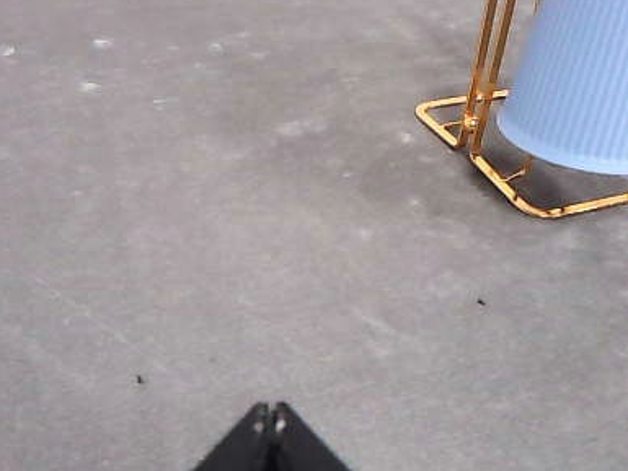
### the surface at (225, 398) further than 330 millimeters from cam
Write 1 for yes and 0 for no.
0

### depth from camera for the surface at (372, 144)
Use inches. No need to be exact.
17 inches

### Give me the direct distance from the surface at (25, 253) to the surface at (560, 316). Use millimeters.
232 millimeters

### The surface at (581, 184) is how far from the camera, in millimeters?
398 millimeters

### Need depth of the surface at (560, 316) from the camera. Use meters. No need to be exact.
0.31 meters

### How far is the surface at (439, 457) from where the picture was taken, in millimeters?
250 millimeters

